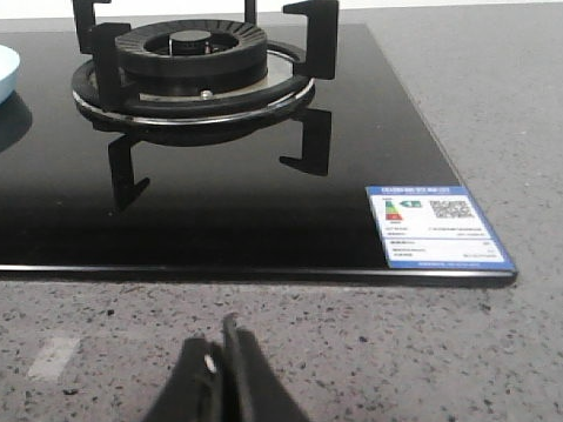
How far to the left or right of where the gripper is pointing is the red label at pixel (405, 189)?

not found

